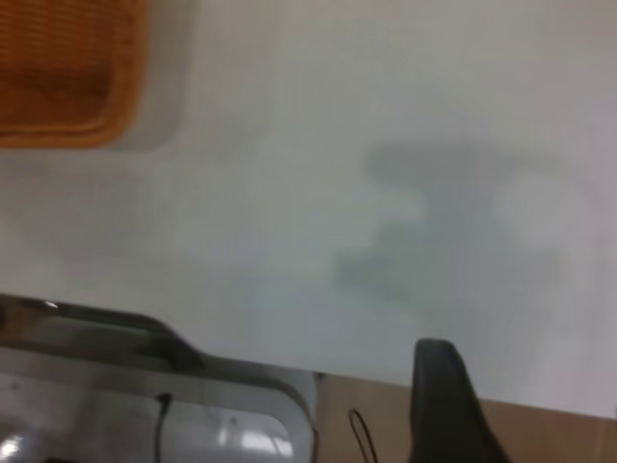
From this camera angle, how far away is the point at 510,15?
41.5cm

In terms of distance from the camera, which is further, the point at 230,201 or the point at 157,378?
the point at 157,378

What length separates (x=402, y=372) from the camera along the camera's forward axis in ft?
1.477

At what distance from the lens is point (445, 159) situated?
1.411 ft

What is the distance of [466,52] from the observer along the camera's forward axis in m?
0.420

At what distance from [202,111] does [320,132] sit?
8.9cm

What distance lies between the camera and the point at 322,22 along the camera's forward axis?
422 mm

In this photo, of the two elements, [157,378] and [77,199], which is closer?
[77,199]

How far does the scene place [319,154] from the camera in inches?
17.12

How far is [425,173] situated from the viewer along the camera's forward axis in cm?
43.2

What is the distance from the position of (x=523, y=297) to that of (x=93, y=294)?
0.327 m

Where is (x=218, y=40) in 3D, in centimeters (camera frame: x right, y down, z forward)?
(-6.2, -14.3, 42.8)

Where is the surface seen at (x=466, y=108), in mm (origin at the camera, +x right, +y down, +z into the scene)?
(117, -92, 425)

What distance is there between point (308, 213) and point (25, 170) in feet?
0.713

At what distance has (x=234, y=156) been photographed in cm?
43.9

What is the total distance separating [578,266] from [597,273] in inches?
0.56

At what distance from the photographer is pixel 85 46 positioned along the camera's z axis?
431 mm

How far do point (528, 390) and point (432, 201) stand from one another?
6.33 inches

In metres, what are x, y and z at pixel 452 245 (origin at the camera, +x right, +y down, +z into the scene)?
(0.111, 0.007, 0.437)

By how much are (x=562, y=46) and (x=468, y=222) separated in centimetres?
13.8
